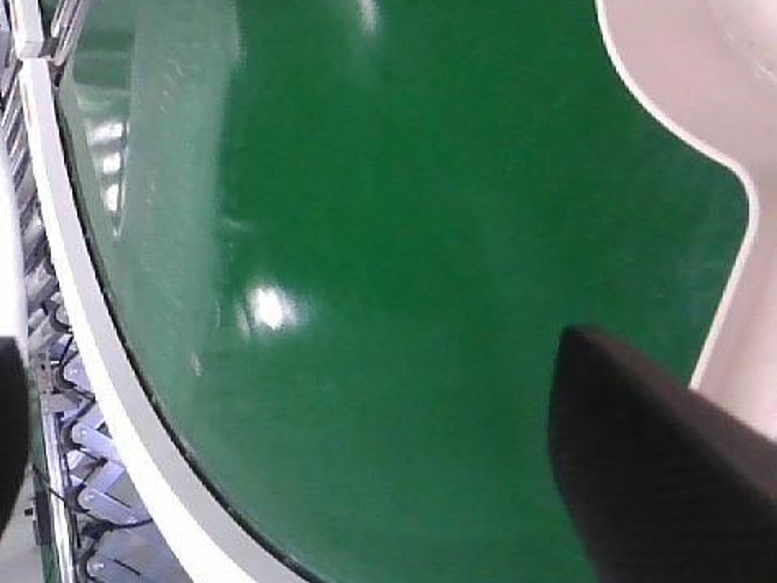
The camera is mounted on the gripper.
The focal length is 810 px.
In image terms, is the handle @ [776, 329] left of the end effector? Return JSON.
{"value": false}
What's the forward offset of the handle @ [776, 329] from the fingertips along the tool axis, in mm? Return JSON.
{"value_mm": 99}
